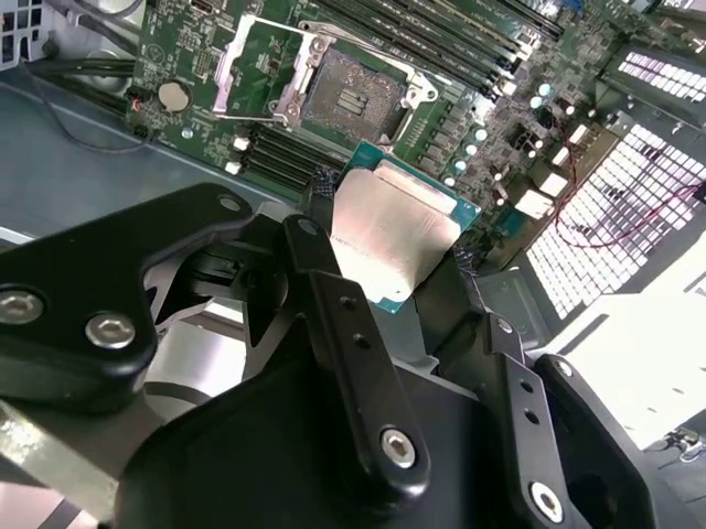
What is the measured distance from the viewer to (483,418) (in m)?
0.09

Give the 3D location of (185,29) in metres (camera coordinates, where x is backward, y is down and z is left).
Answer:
(-0.282, -0.152, 0.107)

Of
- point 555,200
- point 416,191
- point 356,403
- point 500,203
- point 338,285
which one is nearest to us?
point 356,403

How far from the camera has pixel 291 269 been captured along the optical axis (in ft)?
0.31

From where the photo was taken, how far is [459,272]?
5.42 inches

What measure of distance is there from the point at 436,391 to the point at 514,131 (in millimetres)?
278

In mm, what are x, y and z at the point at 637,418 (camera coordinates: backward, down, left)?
(-521, 188, -344)

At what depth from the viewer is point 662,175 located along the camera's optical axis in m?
0.24

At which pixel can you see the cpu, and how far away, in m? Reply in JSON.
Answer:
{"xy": [392, 236], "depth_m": 0.144}

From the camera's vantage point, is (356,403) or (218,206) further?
(218,206)

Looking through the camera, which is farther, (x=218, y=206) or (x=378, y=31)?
(x=378, y=31)

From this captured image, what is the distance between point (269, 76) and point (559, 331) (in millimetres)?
248

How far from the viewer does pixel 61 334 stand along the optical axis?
5.9 cm

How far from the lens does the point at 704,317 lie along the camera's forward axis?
1.385 ft

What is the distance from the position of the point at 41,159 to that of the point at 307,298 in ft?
0.82

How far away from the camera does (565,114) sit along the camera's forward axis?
304 millimetres

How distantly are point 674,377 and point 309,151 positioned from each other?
1.524 ft

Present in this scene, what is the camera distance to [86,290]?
67 millimetres
